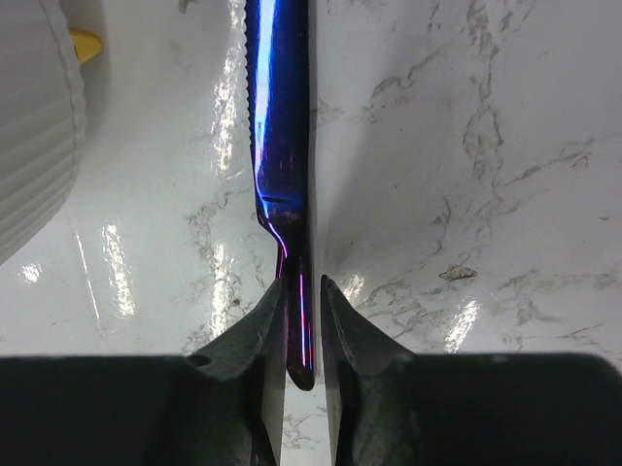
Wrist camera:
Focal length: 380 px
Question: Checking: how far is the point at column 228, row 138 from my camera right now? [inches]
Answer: Around 5.0 inches

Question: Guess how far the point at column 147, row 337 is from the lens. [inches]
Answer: Around 8.0 inches

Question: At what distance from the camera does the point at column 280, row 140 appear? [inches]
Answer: Around 4.7 inches

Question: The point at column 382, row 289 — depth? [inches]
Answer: Around 6.1 inches

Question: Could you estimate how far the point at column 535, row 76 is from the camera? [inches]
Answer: Around 4.0 inches

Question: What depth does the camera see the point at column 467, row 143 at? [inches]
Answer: Around 4.5 inches

